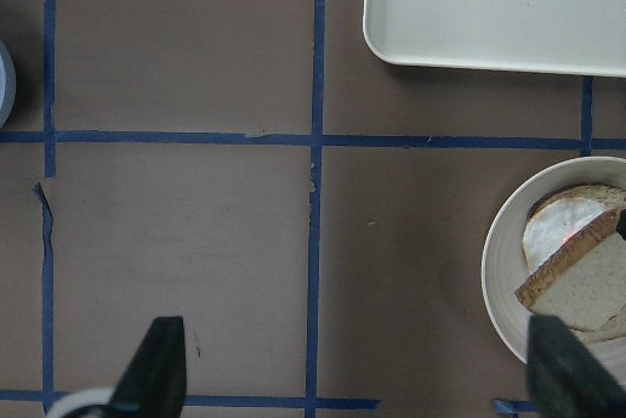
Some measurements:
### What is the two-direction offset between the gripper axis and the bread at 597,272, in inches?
Right by 8.7 inches and down by 3.7 inches

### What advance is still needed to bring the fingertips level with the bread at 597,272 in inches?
11.4 inches

